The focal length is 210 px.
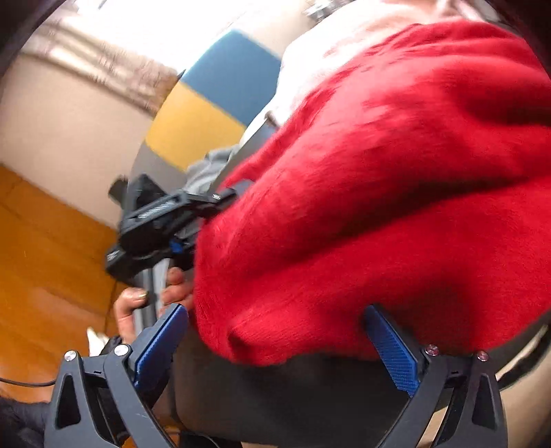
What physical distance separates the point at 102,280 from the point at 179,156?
3.218 ft

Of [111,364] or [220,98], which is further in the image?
[220,98]

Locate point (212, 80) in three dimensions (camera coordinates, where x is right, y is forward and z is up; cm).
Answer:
(-29.6, 76.6, 76.2)

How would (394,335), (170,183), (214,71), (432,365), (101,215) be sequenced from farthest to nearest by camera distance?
(101,215) > (170,183) > (214,71) > (394,335) > (432,365)

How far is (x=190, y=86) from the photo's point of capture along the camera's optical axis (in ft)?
2.534

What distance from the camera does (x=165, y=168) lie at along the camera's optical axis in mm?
1029

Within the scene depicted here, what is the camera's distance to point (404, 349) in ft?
0.202

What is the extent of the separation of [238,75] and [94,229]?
1.524 m

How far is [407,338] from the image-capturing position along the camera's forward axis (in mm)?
66

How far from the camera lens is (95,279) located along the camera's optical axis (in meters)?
1.042

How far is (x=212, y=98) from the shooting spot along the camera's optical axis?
818 millimetres

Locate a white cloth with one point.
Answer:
(309,62)

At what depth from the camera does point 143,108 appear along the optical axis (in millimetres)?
955

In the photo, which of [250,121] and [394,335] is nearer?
[394,335]

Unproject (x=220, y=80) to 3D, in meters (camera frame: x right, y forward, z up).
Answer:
(-0.257, 0.768, 0.757)

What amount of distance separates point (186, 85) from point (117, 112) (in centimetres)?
60.2

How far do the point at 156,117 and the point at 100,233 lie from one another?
1.048m

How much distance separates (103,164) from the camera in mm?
1086
